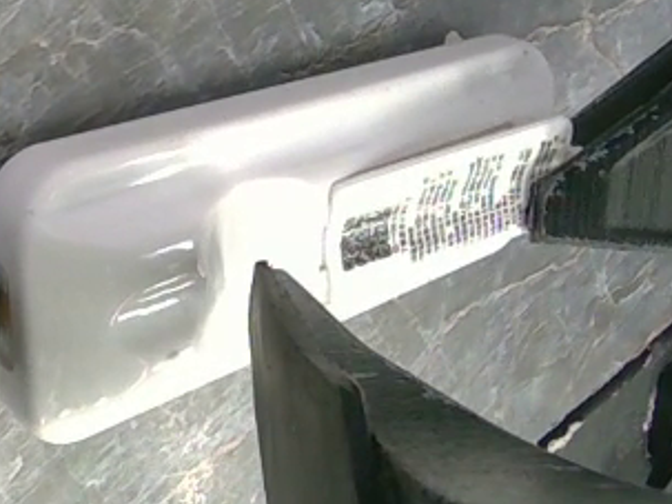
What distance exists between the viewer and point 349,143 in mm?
168

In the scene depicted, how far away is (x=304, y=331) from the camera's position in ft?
0.380

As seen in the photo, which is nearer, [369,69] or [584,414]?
[369,69]

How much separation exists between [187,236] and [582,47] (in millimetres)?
149

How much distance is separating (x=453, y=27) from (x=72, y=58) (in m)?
0.099

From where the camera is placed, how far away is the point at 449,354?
0.265 metres

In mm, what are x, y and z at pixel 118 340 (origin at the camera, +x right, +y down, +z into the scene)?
(-33, 14, 144)

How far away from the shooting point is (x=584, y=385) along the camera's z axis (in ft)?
1.115

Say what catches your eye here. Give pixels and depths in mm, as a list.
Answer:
- remote (180, 238): 146 mm

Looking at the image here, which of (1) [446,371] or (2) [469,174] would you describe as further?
(1) [446,371]

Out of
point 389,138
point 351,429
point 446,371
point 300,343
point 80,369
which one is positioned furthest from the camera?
point 446,371

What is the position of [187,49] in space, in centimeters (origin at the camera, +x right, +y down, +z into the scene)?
(-2.5, -3.4, 15.9)

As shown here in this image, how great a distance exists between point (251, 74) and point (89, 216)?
0.165 ft

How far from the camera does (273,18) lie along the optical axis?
6.75 inches

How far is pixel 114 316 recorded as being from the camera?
14.2 centimetres

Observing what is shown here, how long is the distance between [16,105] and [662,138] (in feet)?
0.379

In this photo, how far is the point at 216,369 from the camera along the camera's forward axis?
0.161m

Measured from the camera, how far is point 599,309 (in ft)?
1.076
